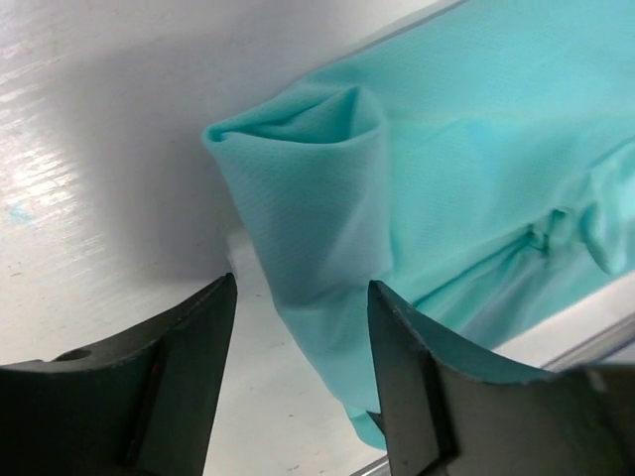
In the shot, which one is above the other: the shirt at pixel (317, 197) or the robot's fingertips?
the shirt at pixel (317, 197)

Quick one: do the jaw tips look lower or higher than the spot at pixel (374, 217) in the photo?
lower

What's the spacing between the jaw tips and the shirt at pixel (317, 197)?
4.0 centimeters

